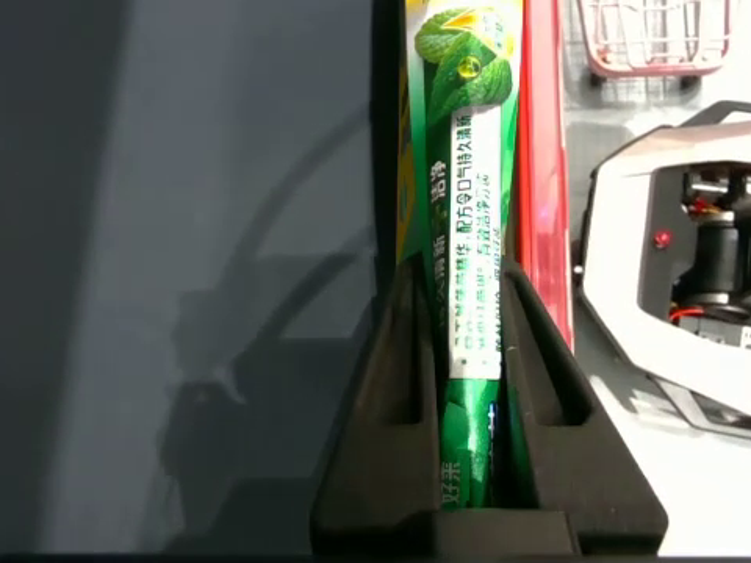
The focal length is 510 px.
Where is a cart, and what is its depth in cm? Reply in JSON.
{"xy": [654, 38], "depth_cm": 103.2}
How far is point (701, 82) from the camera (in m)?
1.058
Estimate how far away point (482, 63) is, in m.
0.107
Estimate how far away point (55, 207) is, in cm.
18.4
